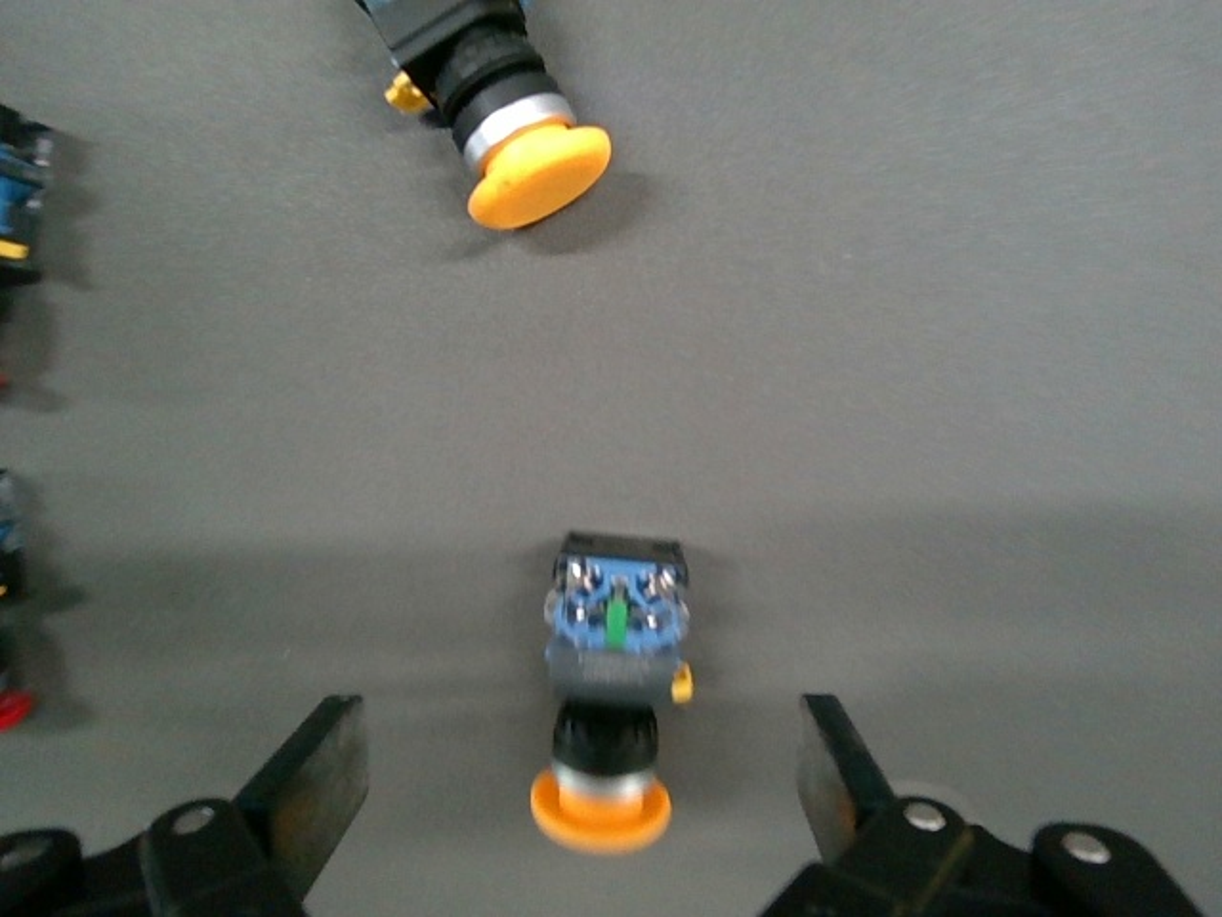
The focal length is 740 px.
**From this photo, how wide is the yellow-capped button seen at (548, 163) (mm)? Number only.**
22

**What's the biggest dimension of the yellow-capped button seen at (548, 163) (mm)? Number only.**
37

